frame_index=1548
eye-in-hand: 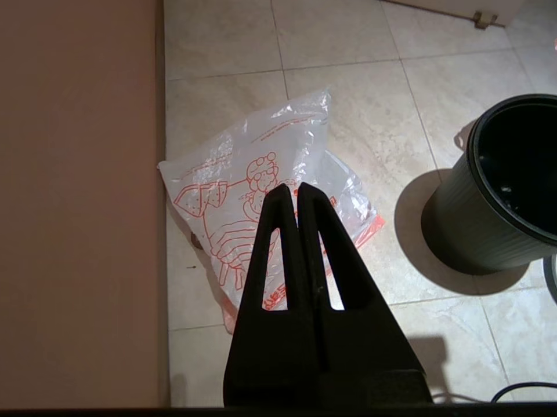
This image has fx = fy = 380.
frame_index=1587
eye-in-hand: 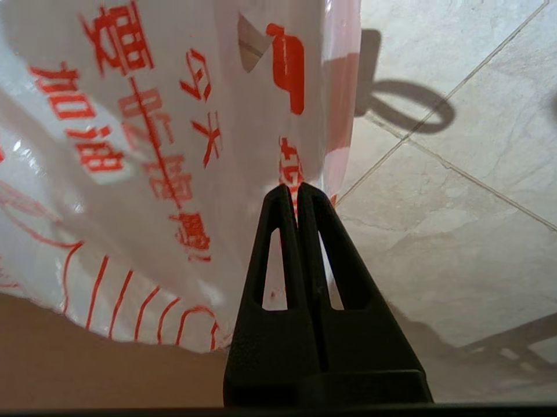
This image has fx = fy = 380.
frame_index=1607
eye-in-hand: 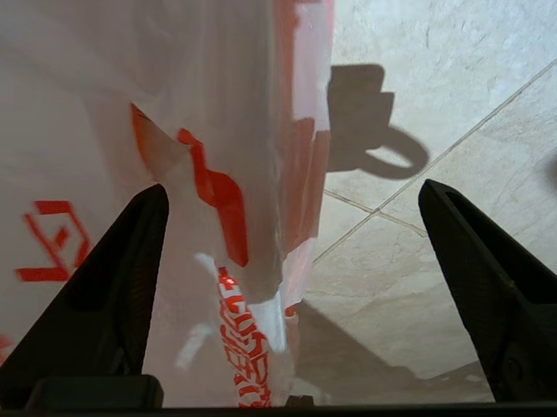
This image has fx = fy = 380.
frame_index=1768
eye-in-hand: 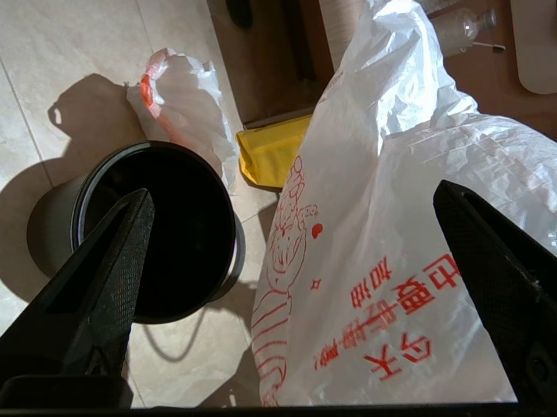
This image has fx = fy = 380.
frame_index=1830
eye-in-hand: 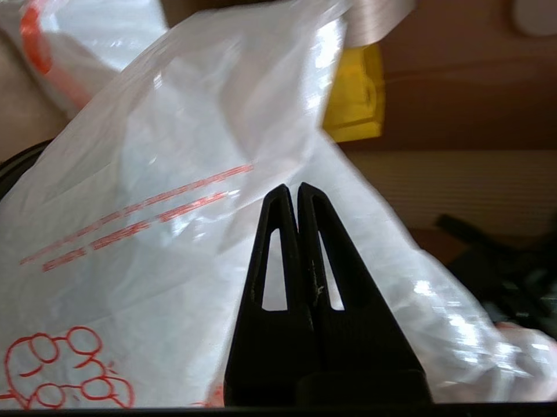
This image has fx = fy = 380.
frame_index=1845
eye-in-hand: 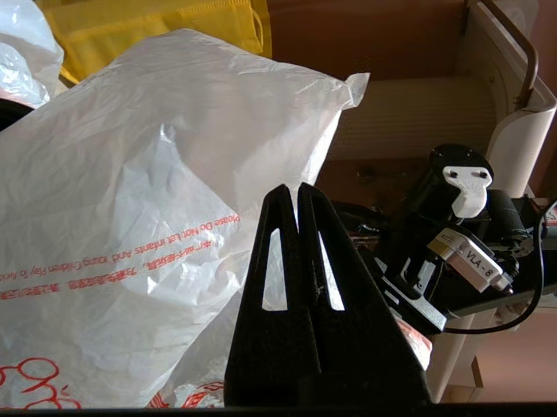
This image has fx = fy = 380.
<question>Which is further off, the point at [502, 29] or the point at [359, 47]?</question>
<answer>point at [359, 47]</answer>
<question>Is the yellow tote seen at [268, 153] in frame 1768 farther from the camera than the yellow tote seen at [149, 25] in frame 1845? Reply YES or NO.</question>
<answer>YES</answer>
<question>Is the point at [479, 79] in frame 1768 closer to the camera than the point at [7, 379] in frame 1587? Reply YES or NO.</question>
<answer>NO</answer>
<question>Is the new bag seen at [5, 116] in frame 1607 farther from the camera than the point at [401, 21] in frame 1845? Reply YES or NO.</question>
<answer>NO</answer>
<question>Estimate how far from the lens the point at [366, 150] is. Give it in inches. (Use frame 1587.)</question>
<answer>11.5</answer>
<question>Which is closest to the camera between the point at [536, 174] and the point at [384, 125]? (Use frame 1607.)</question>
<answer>point at [384, 125]</answer>
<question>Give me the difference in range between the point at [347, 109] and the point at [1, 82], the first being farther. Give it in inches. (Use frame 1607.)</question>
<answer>1.7</answer>
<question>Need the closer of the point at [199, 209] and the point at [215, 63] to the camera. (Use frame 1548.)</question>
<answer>point at [199, 209]</answer>
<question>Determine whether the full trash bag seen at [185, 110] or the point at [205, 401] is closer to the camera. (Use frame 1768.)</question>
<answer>full trash bag seen at [185, 110]</answer>
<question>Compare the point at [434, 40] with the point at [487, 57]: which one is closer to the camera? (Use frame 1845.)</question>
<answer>point at [487, 57]</answer>
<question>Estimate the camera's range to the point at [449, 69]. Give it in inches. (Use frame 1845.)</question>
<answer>36.1</answer>
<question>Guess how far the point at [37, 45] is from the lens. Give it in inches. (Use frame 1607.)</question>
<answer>5.1</answer>
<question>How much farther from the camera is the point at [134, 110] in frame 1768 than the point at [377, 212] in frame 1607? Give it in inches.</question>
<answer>21.0</answer>
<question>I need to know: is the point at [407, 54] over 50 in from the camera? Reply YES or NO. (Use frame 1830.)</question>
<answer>NO</answer>
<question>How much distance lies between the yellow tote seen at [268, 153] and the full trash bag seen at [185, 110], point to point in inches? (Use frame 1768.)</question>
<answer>14.8</answer>
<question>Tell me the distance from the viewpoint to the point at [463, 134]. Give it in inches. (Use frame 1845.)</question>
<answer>26.8</answer>
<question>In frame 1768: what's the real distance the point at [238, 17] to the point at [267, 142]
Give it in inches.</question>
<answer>14.7</answer>
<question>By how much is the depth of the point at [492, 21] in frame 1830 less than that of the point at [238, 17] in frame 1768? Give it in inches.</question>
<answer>9.5</answer>
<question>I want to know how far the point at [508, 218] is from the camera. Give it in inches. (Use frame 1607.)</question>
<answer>10.6</answer>
